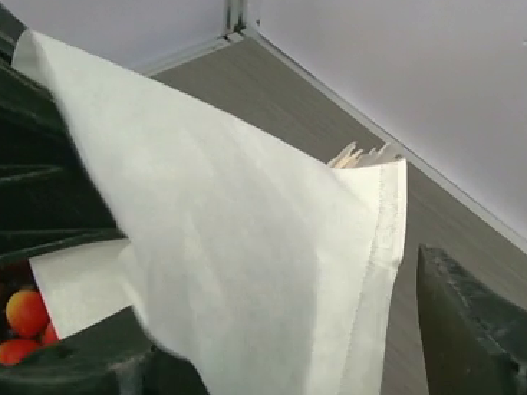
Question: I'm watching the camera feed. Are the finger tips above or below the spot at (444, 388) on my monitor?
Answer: In the photo, the finger tips are above the spot at (444, 388).

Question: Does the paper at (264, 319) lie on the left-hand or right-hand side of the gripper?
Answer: The paper at (264, 319)? left.

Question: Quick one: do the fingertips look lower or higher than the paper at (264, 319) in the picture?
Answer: The fingertips are higher in the picture.

